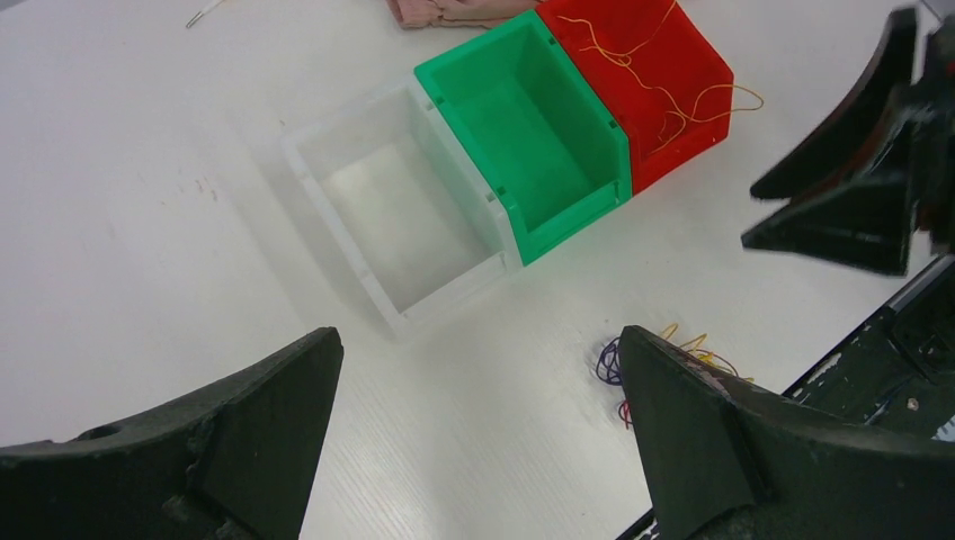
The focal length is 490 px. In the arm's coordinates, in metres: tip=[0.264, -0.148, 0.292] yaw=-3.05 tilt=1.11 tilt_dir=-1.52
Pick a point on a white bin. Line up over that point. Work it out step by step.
White bin: pixel (412, 213)
Going straight down, the gripper lands at: (456, 364)
Error right in the picture ~ -0.040 m
Error up in the picture ~ 0.135 m
Picture right, in the arm's axes = (cos(yaw), sin(yaw)) = (cos(-3.05), sin(-3.05)) = (-0.996, -0.091)
Picture up, in the arm's axes = (-sin(yaw), cos(yaw)) = (0.091, -0.996)
Move = error right * picture right + error up * picture up = -0.040 * (-0.996, -0.091) + 0.135 * (0.091, -0.996) = (0.052, -0.131) m
Target = tip + move = (0.264, -0.148) + (0.052, -0.131) = (0.316, -0.279) m
Distance to move = sqrt(0.052**2 + (-0.131)**2) = 0.141 m
Lined up to begin with (within 0.02 m)? 0.141 >= 0.02, so no
